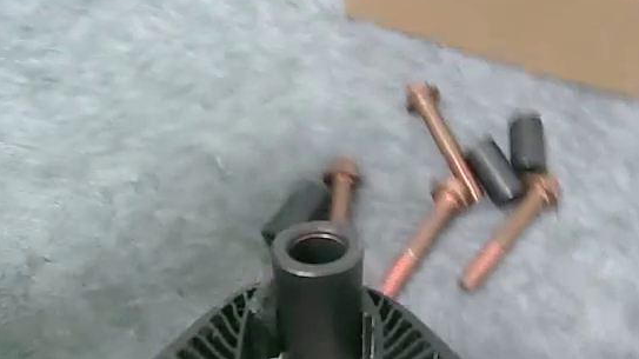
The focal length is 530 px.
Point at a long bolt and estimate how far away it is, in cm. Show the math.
Pixel: (450, 195)
Edge pixels: (383, 278), (462, 184)
Apparent size = sqrt((462 - 383)**2 + (278 - 184)**2) = 123 px
Physical size ~ 6.2 cm
Depth = focal length * physical size / apparent size = 530 * 6.2 / 123 = 26.7 cm
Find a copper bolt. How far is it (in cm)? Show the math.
Pixel: (541, 195)
Edge pixels: (463, 272), (554, 176)
Apparent size = sqrt((554 - 463)**2 + (272 - 176)**2) = 132 px
Physical size ~ 6.8 cm
Depth = focal length * physical size / apparent size = 530 * 6.8 / 132 = 27.3 cm
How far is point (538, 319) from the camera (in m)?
0.249
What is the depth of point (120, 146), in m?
0.280
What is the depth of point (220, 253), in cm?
25.4
